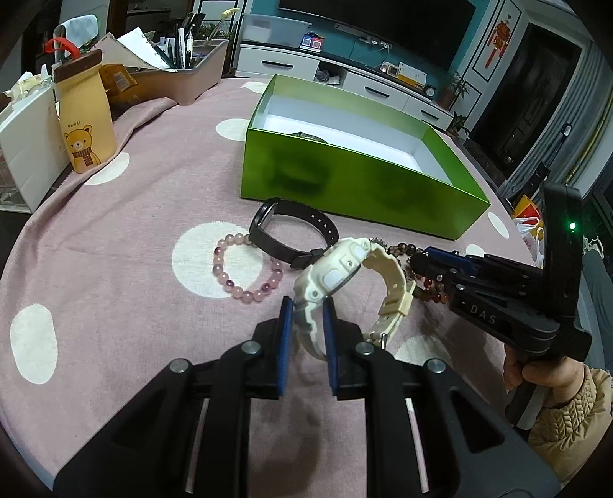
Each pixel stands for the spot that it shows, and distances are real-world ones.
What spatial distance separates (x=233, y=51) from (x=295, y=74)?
0.525 m

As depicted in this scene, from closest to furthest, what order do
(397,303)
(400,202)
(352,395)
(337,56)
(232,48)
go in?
(352,395)
(397,303)
(400,202)
(232,48)
(337,56)

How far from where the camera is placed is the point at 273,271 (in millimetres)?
175

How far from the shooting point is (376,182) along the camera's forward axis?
19.9 cm

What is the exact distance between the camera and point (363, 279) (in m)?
0.196

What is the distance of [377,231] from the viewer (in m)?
0.236

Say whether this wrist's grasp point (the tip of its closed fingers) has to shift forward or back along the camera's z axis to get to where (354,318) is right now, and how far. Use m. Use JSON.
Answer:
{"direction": "forward", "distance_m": 0.041}

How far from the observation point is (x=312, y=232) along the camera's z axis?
0.211 m

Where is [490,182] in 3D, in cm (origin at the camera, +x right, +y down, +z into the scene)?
(195.8, -64.6, 188.2)

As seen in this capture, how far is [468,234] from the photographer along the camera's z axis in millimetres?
295

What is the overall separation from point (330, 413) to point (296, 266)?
11.1 centimetres

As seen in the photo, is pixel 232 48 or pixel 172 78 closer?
pixel 172 78

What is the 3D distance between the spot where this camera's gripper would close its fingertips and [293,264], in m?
0.048

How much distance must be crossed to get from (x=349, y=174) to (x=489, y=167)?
2.864 metres

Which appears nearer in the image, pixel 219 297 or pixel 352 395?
pixel 352 395

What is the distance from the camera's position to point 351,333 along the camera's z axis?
0.291 feet

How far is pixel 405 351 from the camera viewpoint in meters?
0.164

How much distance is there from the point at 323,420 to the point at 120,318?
153 mm

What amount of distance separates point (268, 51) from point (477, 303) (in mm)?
1858

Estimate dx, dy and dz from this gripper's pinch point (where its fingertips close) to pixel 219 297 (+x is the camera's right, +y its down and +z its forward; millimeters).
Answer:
(-60, 3, 23)

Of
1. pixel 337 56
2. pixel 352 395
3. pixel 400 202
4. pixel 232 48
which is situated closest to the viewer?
pixel 352 395

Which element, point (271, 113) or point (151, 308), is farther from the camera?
point (271, 113)

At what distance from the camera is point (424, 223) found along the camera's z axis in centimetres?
24.3

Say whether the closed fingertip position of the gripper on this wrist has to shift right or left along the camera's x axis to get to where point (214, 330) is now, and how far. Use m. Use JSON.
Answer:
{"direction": "left", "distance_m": 0.060}

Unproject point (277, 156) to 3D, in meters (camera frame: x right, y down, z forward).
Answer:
(-0.023, -0.068, 0.177)

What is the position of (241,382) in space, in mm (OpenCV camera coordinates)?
(-20, 43, 61)
